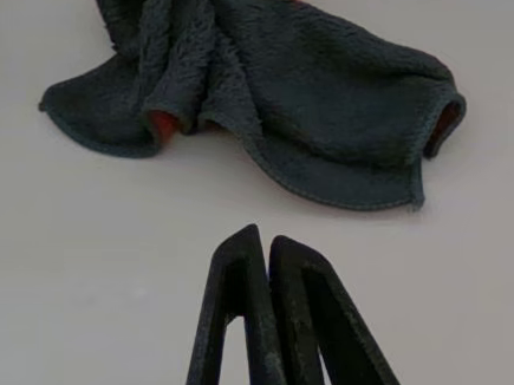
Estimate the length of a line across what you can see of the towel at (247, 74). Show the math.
Physical span ≈ 16.5 cm
Edges: (96, 3), (427, 159)
Apparent span = √((427 − 96)² + (159 − 3)²) = 366 px
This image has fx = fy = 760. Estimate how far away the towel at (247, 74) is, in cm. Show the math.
Depth = focal length × physical span ÷ apparent span = 760 × 16.5 ÷ 366 = 34.3 cm
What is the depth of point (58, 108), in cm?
34.1
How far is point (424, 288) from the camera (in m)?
0.301
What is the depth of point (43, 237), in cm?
31.6
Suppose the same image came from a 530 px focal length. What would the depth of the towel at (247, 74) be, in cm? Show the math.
Depth = focal length × physical span ÷ apparent span = 530 × 16.5 ÷ 366 = 23.9 cm
